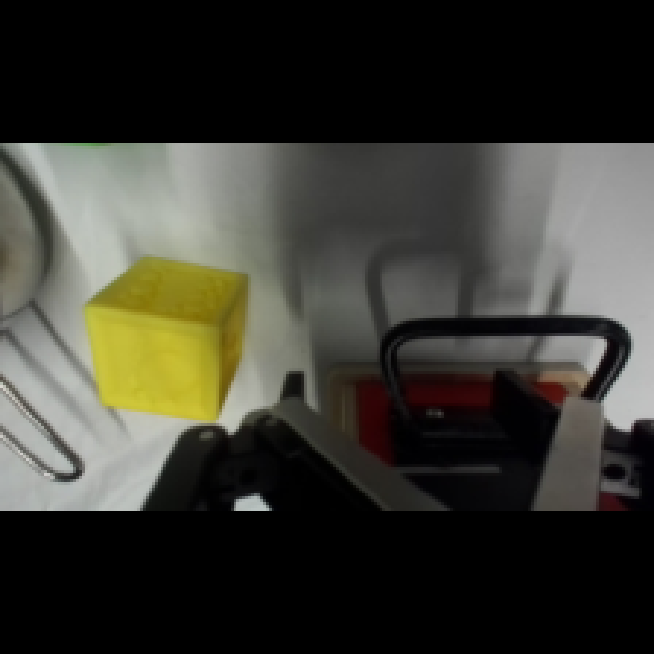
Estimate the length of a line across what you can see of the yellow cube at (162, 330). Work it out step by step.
Physical size ≈ 7.4 cm
Endpoints: (151, 410), (173, 262)
Size in the image = √((173 - 151)² + (410 - 262)²) = 150 px
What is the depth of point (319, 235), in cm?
17.9
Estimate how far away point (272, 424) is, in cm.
10.6
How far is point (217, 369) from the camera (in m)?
0.16
